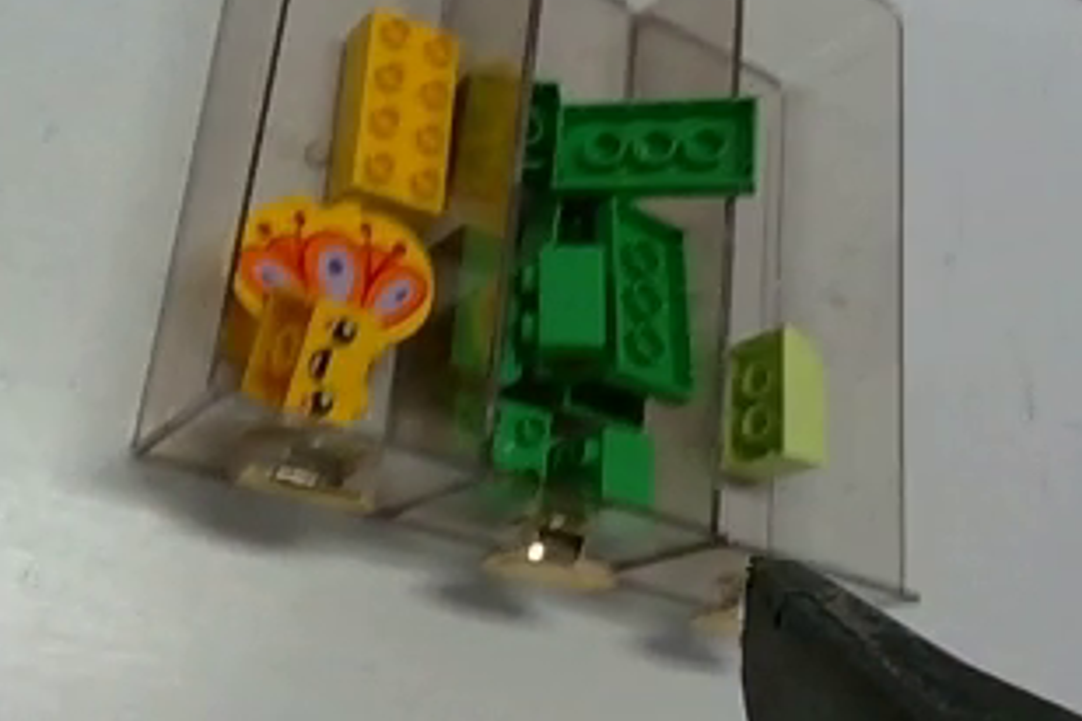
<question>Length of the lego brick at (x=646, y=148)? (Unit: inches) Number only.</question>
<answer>2.5</answer>
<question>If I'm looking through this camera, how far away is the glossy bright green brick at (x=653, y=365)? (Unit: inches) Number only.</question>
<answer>16.7</answer>
